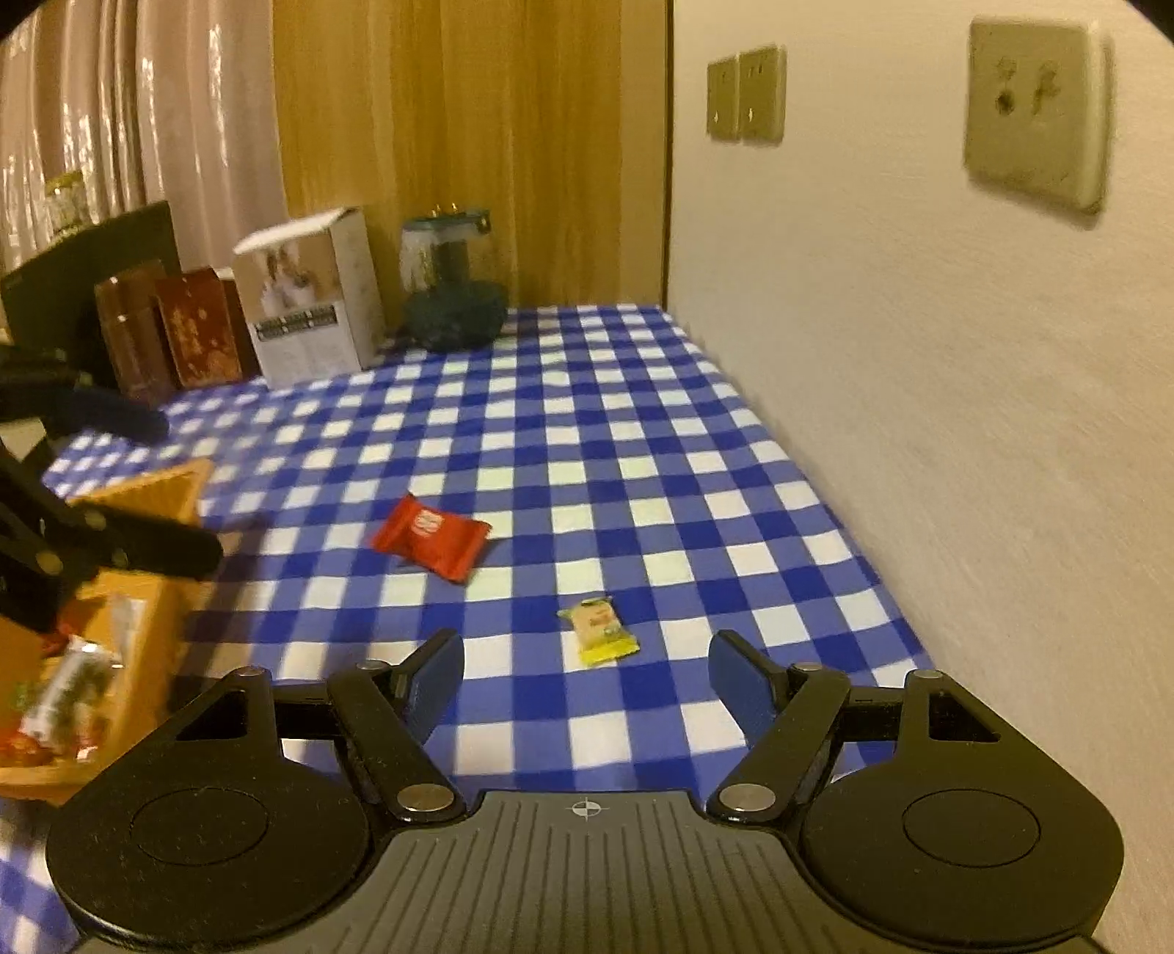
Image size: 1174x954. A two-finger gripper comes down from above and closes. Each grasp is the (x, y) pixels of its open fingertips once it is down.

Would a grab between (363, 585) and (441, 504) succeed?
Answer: Yes

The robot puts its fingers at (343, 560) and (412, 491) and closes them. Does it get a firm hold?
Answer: No

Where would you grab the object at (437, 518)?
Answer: [[404, 589], [478, 511]]

